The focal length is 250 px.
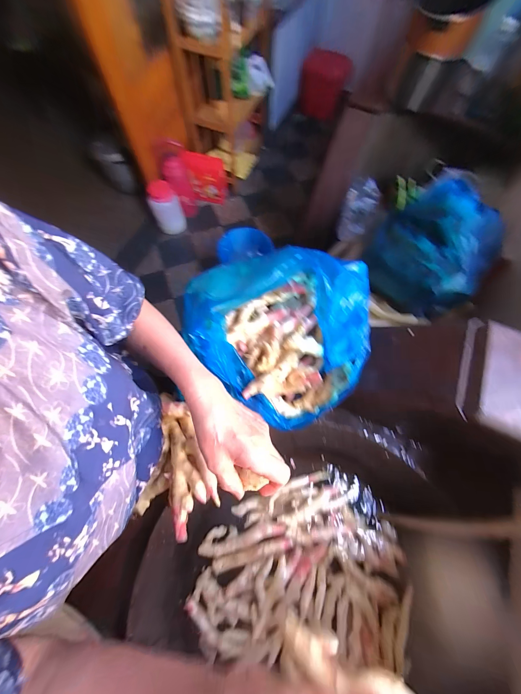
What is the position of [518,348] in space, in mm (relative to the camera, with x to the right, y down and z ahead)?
(366, 1, 356)

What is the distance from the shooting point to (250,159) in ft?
6.633

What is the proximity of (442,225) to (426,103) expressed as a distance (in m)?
0.832

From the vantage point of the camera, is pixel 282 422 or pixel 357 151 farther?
pixel 357 151

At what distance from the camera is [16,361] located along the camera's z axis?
7.05 inches

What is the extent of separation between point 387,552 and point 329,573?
0.420ft

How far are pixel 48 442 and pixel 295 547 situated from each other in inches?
20.33

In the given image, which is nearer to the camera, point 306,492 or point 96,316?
point 96,316

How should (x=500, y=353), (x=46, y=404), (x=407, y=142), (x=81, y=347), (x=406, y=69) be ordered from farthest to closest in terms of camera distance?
(x=407, y=142), (x=406, y=69), (x=500, y=353), (x=81, y=347), (x=46, y=404)

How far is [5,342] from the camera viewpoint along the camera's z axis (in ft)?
0.580

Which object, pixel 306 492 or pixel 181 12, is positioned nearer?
pixel 306 492

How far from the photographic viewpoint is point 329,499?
0.527 m

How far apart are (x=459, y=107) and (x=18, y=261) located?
1611mm

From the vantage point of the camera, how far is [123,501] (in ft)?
0.844

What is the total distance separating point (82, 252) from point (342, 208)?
4.017 feet

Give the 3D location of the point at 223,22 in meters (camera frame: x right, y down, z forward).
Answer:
(-0.211, -1.846, 1.423)

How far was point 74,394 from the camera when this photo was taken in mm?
211

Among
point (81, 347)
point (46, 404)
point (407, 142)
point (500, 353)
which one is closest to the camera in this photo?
point (46, 404)

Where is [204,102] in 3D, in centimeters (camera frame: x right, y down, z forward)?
(-40.2, -177.3, 181.4)

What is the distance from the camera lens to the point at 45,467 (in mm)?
189

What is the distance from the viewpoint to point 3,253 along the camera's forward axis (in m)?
0.187

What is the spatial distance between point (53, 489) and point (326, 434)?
454 millimetres

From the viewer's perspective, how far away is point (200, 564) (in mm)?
483
